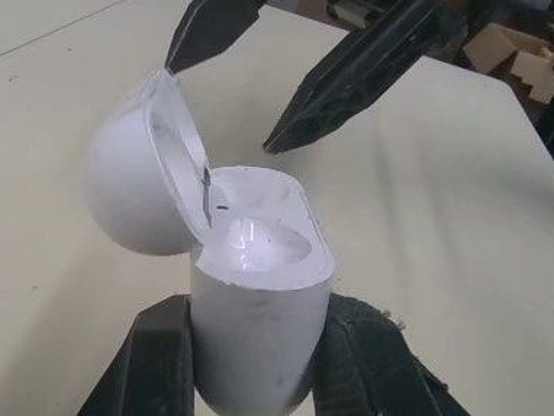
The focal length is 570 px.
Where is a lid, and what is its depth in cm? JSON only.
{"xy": [148, 160], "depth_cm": 7.7}
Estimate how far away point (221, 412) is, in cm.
8.5
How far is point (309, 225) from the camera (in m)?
0.08
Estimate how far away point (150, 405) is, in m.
0.07
